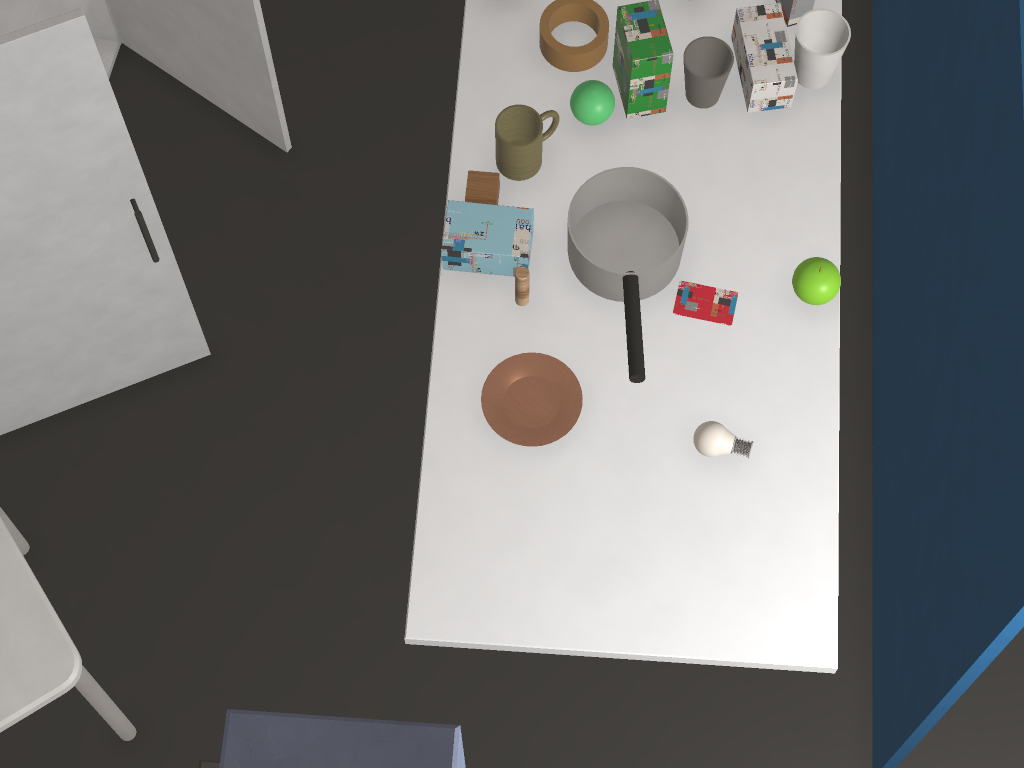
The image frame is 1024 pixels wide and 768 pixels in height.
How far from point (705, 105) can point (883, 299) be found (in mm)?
650

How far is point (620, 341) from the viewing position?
2.722 m

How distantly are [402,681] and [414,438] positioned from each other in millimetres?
433

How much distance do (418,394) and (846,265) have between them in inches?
32.02

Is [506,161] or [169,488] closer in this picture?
[506,161]

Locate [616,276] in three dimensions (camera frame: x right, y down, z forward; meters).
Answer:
(0.145, -0.150, 2.668)

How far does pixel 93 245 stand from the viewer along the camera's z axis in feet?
9.600

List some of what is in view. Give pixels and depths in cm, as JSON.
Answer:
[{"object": "card", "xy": [705, 303], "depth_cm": 274.3}, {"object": "plate", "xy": [531, 399], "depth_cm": 268.4}]

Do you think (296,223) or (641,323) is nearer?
(641,323)

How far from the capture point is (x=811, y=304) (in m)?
2.720

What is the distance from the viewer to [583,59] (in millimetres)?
2864

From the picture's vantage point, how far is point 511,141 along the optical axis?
2.842 metres

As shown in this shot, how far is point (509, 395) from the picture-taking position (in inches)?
105.75

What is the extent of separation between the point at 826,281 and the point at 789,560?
40.0 centimetres

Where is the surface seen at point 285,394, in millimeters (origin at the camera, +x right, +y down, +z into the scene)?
(-401, 19, 3391)

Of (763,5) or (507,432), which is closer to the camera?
(507,432)

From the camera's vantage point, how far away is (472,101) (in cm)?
287.4

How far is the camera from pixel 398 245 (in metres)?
3.503
